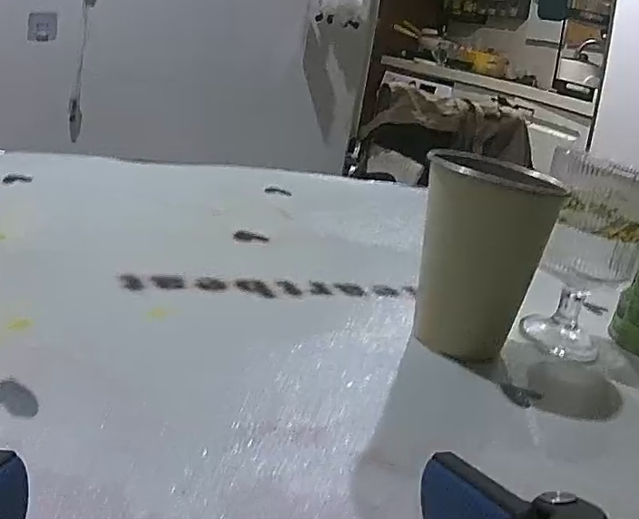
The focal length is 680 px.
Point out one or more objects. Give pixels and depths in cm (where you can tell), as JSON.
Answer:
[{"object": "beige metal cup", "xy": [486, 265], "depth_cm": 36.3}, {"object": "stemmed glass", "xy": [590, 259]}]

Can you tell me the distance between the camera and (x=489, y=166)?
0.412 metres

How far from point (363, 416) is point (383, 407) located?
1.5cm

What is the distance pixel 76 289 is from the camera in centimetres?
37.2

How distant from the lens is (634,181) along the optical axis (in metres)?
0.386

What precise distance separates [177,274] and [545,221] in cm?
22.6

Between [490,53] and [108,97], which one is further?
[490,53]

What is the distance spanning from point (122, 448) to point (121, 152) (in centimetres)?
115.1

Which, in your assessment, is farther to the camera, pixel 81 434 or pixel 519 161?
pixel 519 161

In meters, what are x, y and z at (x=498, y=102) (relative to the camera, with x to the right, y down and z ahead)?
(0.443, -0.382, 1.593)

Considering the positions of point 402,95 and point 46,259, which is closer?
point 46,259

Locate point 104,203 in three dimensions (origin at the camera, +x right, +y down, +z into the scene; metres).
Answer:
(-0.178, -0.048, 0.546)

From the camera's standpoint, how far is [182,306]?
1.244 feet

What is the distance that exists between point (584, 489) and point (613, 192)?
0.610 feet

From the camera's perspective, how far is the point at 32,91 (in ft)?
3.942

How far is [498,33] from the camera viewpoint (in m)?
3.364

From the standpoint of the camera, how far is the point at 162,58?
127.7 cm

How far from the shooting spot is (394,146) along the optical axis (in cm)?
151.8
